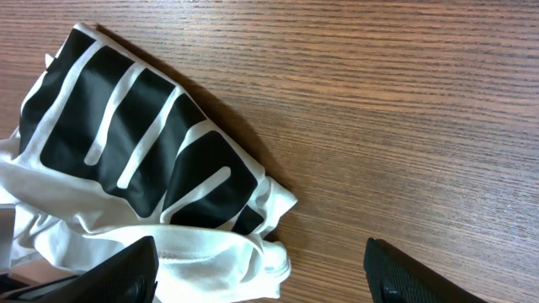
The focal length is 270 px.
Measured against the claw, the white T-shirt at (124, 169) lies left.
